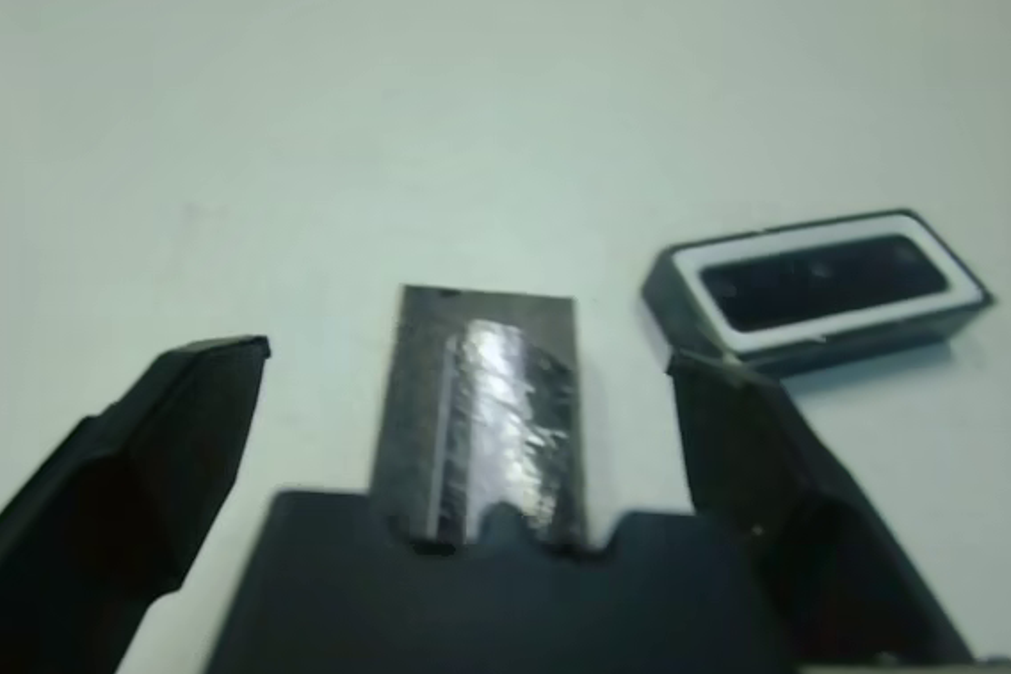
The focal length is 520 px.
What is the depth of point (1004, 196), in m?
0.234
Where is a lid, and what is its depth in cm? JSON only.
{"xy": [479, 420], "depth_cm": 13.4}
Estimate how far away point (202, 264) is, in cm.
19.0
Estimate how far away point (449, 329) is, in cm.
14.9
